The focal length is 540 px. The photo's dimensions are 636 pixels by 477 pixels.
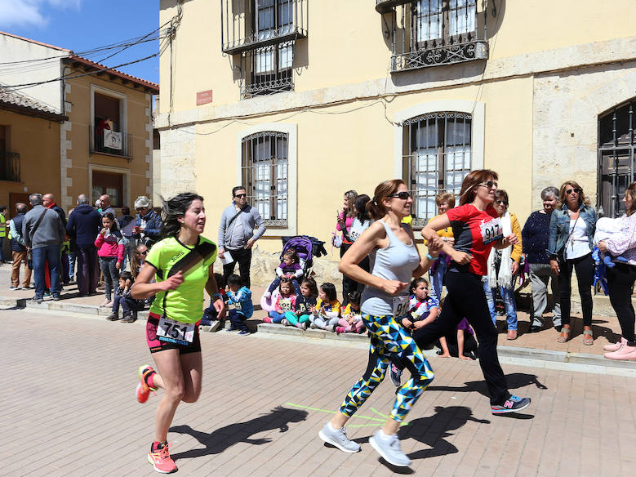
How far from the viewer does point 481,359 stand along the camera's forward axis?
14.2 feet

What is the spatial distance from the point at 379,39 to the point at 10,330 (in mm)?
8032

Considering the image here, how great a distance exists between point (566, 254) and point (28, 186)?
20.3 metres

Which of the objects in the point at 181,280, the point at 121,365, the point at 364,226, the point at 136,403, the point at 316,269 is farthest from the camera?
the point at 316,269

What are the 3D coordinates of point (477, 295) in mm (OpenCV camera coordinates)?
(1260, 450, 4323)

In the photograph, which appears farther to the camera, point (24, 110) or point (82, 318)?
point (24, 110)

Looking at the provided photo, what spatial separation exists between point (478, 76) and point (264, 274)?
5.74 m

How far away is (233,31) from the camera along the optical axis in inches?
482

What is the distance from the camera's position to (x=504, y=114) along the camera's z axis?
9.05 metres

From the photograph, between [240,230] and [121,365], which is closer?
[121,365]

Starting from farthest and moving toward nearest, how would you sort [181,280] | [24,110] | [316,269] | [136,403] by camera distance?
[24,110] → [316,269] → [136,403] → [181,280]

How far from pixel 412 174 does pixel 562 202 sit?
3.68 metres

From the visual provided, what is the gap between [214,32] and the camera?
12480 mm

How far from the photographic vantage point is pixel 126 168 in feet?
82.8

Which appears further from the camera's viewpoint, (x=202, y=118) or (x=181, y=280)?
(x=202, y=118)

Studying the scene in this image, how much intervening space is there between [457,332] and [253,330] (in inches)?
122

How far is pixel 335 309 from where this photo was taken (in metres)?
7.57

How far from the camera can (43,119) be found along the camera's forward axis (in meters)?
21.5

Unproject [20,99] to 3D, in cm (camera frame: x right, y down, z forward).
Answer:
(-1189, -555, 2125)

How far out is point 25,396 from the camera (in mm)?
4799

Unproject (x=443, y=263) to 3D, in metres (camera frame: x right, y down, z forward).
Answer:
(1.70, 0.34, 7.38)

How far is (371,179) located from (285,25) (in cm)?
416

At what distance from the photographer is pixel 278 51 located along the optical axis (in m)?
11.7
